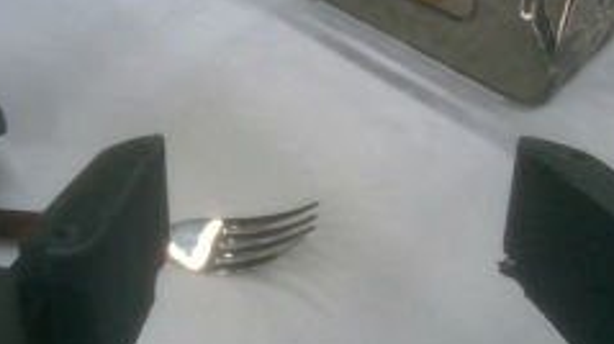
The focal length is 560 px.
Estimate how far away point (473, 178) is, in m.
0.221
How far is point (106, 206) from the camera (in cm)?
7.4
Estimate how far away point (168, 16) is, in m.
0.327
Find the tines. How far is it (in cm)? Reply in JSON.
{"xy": [250, 240], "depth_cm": 21.8}
